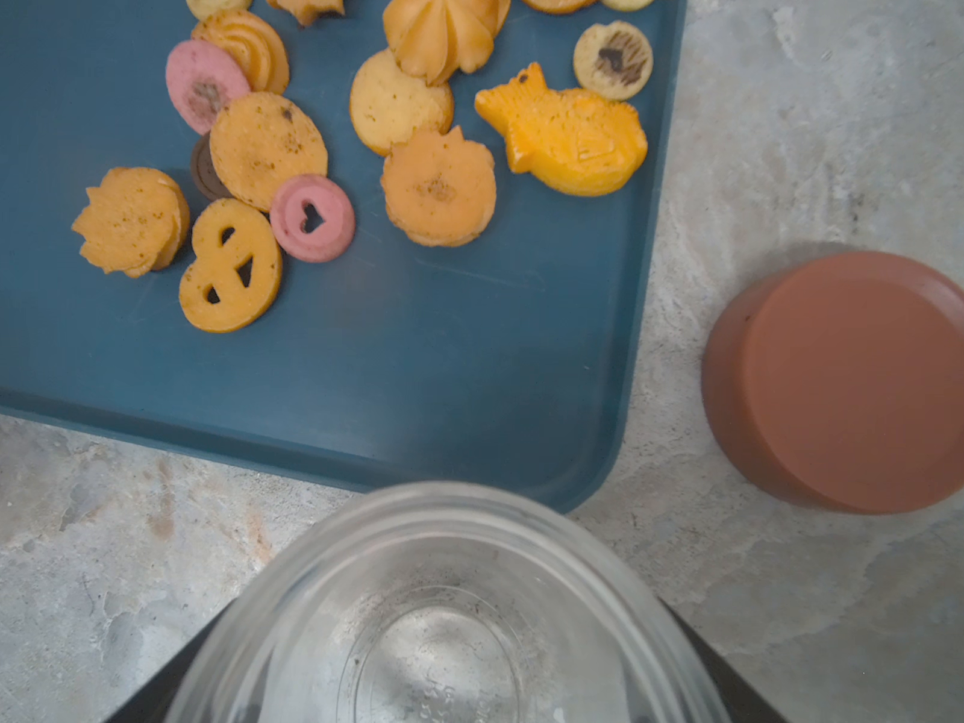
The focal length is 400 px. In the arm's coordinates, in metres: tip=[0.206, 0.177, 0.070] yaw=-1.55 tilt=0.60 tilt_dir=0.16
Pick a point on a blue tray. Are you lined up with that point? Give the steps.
Blue tray: at (420, 363)
Going straight down, the gripper lands at: (461, 547)
Offset right in the image ~ -0.016 m
Offset up in the image ~ 0.066 m
Image right, in the arm's axes = (cos(yaw), sin(yaw)) = (cos(-1.55), sin(-1.55)) = (0.021, -1.000)
Image up, in the arm's axes = (-sin(yaw), cos(yaw)) = (1.000, 0.021)
Move = offset right * image right + offset up * image up = -0.016 * (0.021, -1.000) + 0.066 * (1.000, 0.021) = (0.066, 0.017) m
Goal = tip + move = (0.206, 0.177) + (0.066, 0.017) = (0.272, 0.194) m
Distance to move = sqrt(0.066**2 + 0.017**2) = 0.068 m
Lined up (within 0.02 m)? 0.068 >= 0.02, so no
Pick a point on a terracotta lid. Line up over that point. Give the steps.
Terracotta lid: at (857, 378)
Going straight down, the gripper lands at: (461, 547)
Offset right in the image ~ 0.135 m
Offset up in the image ~ 0.059 m
Image right, in the arm's axes = (cos(yaw), sin(yaw)) = (cos(-1.55), sin(-1.55)) = (0.021, -1.000)
Image up, in the arm's axes = (-sin(yaw), cos(yaw)) = (1.000, 0.021)
Move = offset right * image right + offset up * image up = 0.135 * (0.021, -1.000) + 0.059 * (1.000, 0.021) = (0.062, -0.134) m
Goal = tip + move = (0.206, 0.177) + (0.062, -0.134) = (0.268, 0.043) m
Distance to move = sqrt(0.062**2 + (-0.134)**2) = 0.148 m
Already lined up (within 0.02 m)? 0.148 >= 0.02, so no
